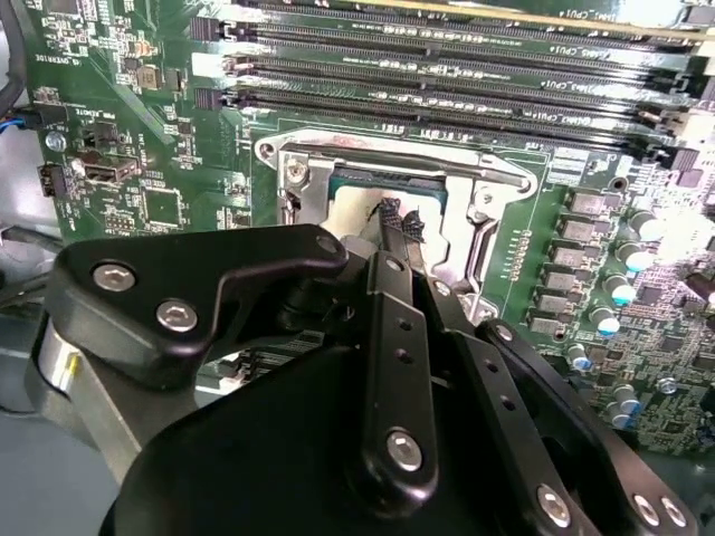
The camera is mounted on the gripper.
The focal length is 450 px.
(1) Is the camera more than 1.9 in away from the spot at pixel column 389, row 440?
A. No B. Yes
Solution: B
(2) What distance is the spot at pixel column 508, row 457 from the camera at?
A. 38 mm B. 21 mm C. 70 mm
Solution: C
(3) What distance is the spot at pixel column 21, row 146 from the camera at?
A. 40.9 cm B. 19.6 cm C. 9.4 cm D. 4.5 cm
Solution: B
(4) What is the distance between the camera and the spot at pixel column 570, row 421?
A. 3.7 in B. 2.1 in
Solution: A
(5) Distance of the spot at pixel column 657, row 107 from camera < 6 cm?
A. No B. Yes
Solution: A
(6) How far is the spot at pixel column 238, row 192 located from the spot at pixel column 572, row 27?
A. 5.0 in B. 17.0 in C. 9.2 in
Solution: A
